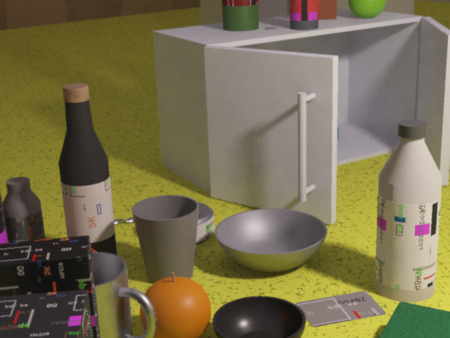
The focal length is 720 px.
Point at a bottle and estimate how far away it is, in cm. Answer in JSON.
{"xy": [408, 218], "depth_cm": 77.0}
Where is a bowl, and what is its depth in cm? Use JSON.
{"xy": [271, 238], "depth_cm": 95.3}
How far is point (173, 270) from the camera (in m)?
0.852
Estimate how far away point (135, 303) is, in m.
0.823
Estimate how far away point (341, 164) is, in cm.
125.2
